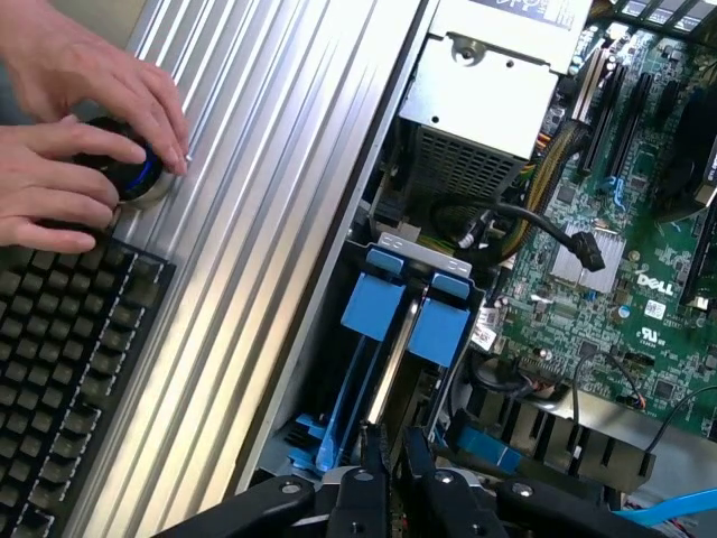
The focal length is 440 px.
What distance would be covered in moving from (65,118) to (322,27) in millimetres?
227

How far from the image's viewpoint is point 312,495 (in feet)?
0.333

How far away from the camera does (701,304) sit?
30.5 cm

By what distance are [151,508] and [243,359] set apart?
0.142 meters

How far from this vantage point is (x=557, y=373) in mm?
320

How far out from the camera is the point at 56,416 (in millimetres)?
337

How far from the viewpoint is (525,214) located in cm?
24.9

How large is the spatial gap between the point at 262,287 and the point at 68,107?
0.677ft

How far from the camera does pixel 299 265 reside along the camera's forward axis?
0.373m

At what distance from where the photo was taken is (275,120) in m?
0.390

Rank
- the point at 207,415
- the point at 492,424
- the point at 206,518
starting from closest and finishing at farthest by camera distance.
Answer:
1. the point at 206,518
2. the point at 492,424
3. the point at 207,415

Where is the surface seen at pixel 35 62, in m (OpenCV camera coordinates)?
(-0.234, -0.154, 0.317)

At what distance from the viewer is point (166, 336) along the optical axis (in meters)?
0.372

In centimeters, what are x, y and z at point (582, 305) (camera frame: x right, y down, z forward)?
(16.9, 2.4, 33.0)

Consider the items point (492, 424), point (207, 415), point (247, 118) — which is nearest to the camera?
point (492, 424)

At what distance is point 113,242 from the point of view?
14.02 inches

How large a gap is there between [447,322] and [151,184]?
0.287 metres

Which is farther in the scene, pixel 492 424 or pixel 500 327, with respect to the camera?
pixel 500 327

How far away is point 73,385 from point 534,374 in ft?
1.155

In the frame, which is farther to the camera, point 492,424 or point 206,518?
point 492,424

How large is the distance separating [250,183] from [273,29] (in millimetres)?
146

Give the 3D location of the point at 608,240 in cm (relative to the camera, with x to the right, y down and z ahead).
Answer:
(18.6, -2.5, 32.3)
